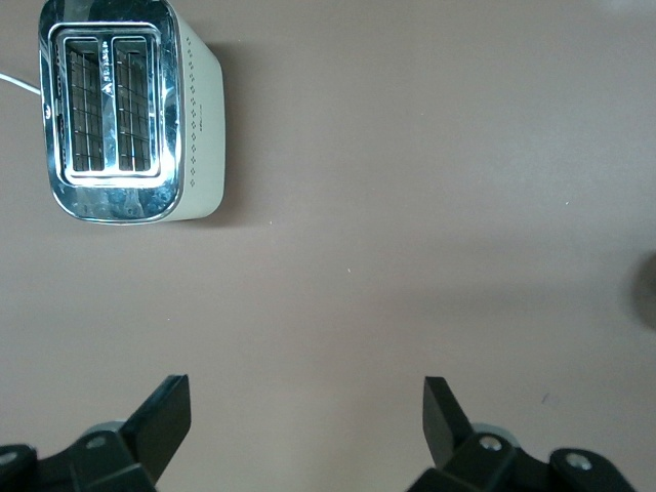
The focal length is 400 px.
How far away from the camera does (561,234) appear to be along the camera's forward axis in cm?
59.2

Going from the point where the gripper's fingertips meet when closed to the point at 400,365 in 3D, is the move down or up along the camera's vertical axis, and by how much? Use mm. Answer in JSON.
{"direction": "down", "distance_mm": 118}

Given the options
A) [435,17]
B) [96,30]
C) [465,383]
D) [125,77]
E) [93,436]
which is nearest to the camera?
[93,436]

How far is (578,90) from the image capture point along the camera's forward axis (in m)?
0.568

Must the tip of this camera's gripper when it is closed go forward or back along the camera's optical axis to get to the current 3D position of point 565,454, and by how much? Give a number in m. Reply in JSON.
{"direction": "back", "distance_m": 0.065}

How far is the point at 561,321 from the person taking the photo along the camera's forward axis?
1.991 feet

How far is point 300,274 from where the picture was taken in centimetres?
61.2

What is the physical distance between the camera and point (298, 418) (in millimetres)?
639

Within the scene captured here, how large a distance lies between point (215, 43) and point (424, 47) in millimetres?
304

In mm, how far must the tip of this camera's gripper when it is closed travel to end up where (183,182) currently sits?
348

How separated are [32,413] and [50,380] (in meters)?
0.067

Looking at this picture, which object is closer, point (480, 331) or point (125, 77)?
point (125, 77)

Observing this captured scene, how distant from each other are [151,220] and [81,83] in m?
0.175

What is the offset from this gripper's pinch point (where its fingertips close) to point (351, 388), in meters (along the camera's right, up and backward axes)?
(0.042, -0.158, -0.466)

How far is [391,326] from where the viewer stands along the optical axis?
616 millimetres

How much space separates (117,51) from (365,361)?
523 mm

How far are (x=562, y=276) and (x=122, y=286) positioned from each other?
2.234 ft

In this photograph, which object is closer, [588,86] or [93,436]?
[93,436]

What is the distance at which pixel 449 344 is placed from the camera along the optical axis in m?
0.617

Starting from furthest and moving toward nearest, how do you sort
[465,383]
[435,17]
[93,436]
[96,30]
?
1. [465,383]
2. [435,17]
3. [96,30]
4. [93,436]

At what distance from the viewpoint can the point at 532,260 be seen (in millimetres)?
598

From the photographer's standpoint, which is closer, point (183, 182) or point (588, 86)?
point (183, 182)

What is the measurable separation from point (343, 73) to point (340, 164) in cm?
13.1

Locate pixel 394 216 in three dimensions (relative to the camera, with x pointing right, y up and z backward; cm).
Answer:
(9.4, 5.0, -59.7)

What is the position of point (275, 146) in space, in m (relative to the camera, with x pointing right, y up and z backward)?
(-0.083, 0.155, -0.591)

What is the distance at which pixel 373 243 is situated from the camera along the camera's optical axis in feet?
1.978

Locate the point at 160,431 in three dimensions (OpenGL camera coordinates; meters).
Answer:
(-0.054, -0.058, -0.126)
